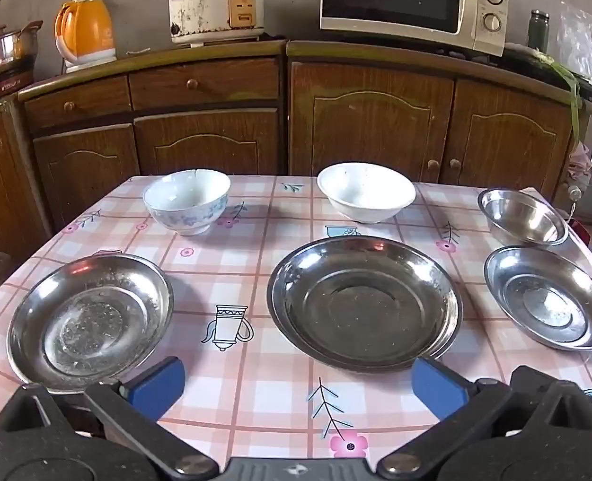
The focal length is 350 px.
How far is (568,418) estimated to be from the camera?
0.07 metres

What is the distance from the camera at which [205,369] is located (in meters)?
0.32

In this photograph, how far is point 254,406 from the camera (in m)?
0.29

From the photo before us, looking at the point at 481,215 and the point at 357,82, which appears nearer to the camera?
the point at 481,215

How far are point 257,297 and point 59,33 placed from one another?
94.8 cm

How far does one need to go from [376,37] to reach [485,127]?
34.2cm

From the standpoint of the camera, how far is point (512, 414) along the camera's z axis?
7.8 cm

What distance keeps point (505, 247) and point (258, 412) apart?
1.344ft

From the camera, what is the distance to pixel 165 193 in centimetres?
51.3

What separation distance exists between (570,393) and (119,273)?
1.503 ft

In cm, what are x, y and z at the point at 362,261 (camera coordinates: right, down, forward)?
(8.5, 2.6, 44.5)

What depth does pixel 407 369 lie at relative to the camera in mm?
305

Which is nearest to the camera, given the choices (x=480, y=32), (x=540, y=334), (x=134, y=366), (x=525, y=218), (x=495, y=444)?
(x=495, y=444)

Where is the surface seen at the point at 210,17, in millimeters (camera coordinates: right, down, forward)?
(-220, -587, 769)

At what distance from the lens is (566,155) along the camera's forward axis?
2.431 feet

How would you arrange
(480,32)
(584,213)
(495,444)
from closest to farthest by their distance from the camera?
1. (495,444)
2. (480,32)
3. (584,213)

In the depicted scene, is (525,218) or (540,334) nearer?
(540,334)

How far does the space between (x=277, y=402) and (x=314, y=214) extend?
326 millimetres

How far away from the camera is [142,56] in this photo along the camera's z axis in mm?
708

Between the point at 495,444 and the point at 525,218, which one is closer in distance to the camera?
the point at 495,444

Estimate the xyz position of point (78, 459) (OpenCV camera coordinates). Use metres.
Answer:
(-0.045, 0.043, 0.051)

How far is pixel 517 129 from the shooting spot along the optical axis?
0.73 meters

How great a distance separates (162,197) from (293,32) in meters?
0.89
